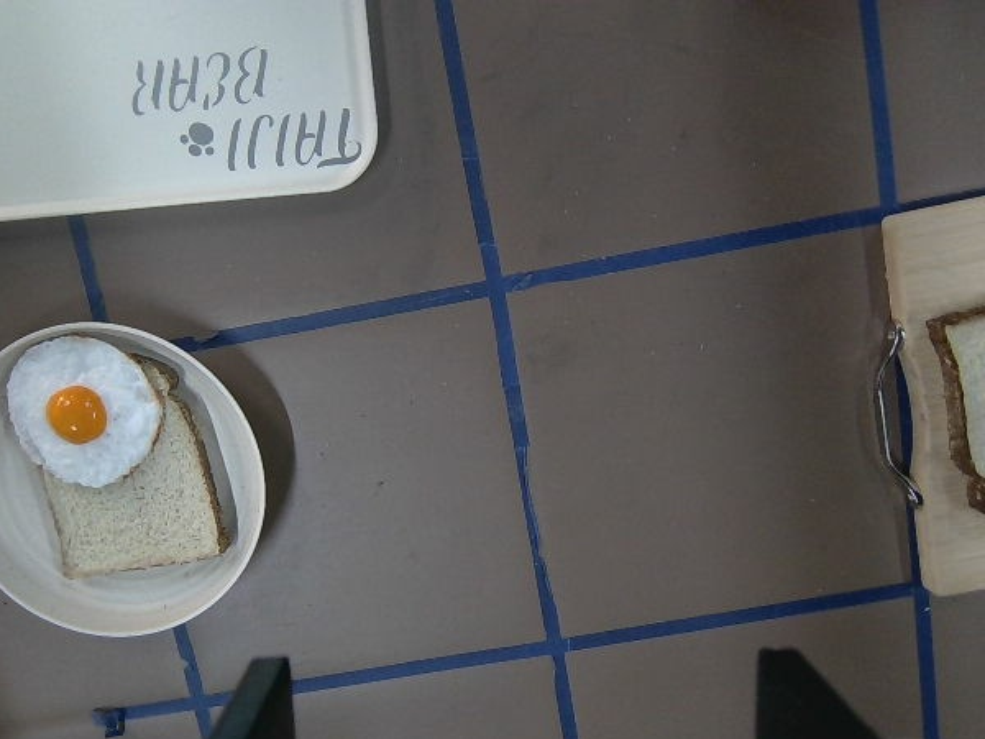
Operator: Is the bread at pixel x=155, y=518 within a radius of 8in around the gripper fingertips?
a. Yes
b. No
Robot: b
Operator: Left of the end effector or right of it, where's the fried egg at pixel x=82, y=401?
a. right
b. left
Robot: b
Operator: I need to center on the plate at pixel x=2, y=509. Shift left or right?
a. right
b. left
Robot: b
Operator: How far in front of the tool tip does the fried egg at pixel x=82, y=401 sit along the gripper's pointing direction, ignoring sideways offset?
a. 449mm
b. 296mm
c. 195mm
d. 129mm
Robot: b
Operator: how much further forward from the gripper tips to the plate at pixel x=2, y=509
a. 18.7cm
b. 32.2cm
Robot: b
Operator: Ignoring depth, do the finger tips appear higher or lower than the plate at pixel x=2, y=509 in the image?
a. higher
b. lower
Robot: b
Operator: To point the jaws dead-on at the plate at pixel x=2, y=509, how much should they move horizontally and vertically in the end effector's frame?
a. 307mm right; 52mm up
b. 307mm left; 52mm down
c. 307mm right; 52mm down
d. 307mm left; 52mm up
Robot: b
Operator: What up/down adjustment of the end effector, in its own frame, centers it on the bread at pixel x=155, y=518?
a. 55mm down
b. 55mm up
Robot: a
